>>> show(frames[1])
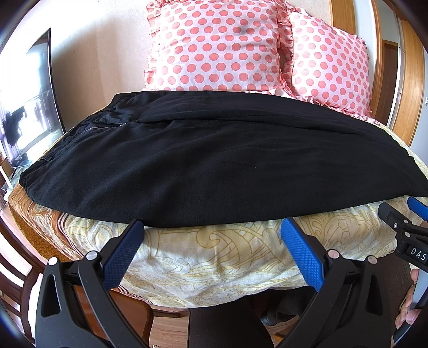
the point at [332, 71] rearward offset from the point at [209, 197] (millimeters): 228
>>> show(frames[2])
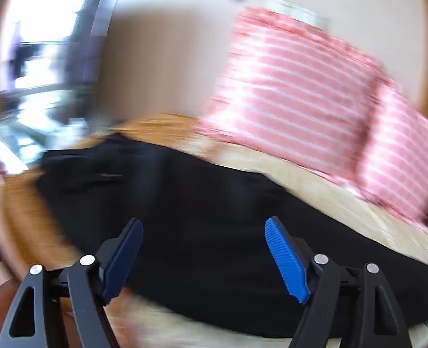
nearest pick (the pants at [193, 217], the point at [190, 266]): point at [190, 266]
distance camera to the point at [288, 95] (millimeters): 473
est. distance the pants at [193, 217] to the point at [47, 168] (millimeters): 229
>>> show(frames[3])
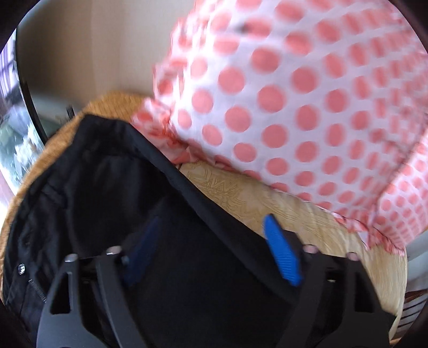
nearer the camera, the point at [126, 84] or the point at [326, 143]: point at [326, 143]
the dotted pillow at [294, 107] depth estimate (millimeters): 148
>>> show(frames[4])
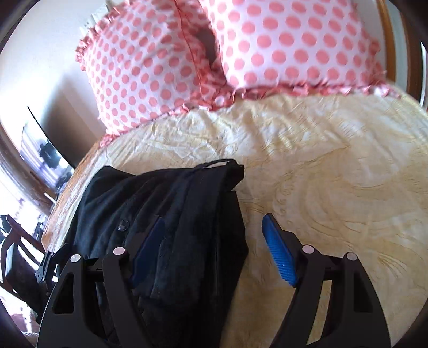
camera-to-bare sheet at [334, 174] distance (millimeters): 140
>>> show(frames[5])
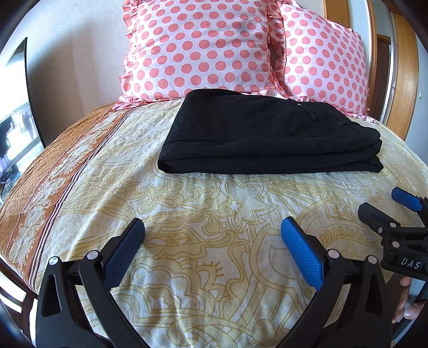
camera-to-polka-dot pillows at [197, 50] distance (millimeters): 340
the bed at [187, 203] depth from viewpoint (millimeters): 132
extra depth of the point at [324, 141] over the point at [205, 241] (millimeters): 40
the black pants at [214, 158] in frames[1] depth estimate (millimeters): 171
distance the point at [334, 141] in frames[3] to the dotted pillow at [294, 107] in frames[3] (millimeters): 67
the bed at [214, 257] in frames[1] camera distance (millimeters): 101
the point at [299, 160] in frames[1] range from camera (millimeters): 172
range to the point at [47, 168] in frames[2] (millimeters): 215
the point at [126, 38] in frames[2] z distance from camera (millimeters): 609
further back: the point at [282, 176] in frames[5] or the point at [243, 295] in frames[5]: point at [282, 176] in frames[5]
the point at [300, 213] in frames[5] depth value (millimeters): 119
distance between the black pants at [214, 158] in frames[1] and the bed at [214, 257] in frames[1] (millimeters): 101
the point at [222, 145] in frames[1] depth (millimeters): 192
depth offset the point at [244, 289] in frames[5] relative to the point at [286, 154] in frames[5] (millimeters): -66
